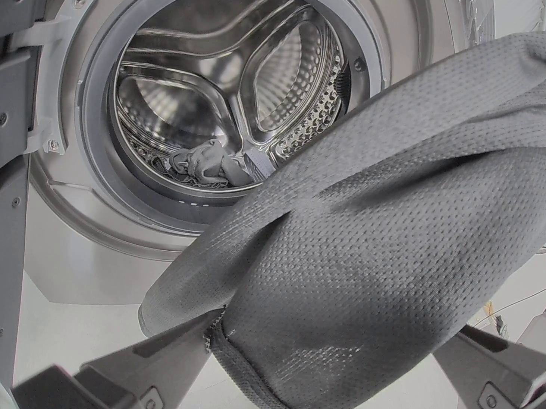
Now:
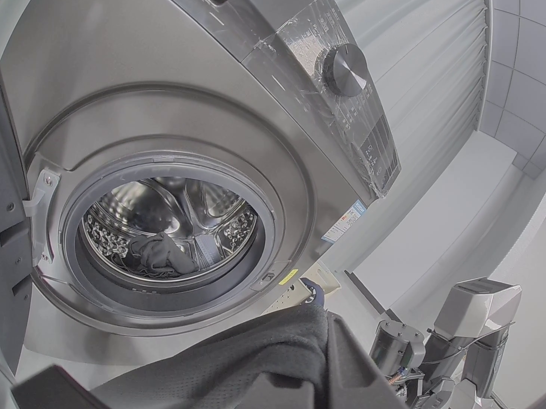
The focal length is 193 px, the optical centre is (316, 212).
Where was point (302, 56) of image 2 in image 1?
out of view
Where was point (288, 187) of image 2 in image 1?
[405, 53]
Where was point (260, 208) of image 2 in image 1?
[376, 68]
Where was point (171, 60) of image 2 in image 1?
out of view
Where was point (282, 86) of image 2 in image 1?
out of view
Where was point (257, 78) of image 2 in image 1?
out of view
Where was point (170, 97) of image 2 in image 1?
out of view
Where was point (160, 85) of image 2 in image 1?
out of view
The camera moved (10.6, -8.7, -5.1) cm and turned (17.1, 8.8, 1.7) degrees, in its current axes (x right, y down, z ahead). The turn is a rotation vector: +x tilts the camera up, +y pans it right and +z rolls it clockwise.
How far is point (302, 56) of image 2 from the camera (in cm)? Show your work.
Same point in image 1: out of view, so can't triangulate
Depth by eye ≈ 15.2 cm
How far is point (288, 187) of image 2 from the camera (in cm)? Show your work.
Same point in image 1: (405, 53)
Lens distortion: too large to triangulate
Depth by eye ≈ 27.8 cm
